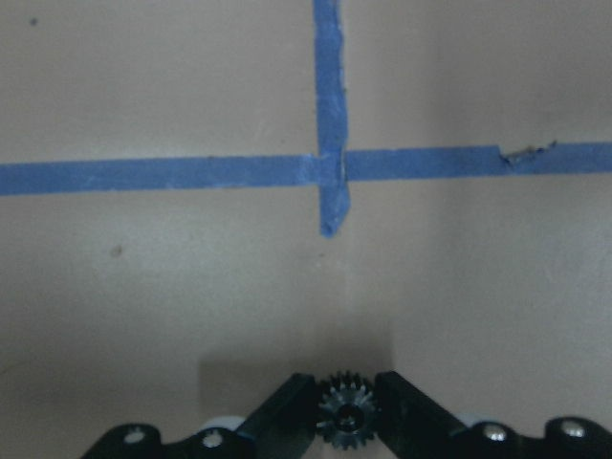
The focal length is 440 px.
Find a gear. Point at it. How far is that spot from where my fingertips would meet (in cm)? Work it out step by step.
Where the fingertips would meet: pixel (342, 390), depth ≈ 16.0 cm
Gear: pixel (347, 406), depth ≈ 12.6 cm
Forward = object depth - fingertip depth = 12.6 - 16.0 = -3.4 cm
Right of the fingertips ≈ -0.1 cm
Down from the fingertips ≈ -0.8 cm
Distance = √(forward² + right² + down²) = √((-3.4)² + (-0.1)² + (-0.8)²) = 3.5 cm
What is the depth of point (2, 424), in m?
0.15
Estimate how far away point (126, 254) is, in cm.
14.4
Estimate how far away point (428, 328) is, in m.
0.15
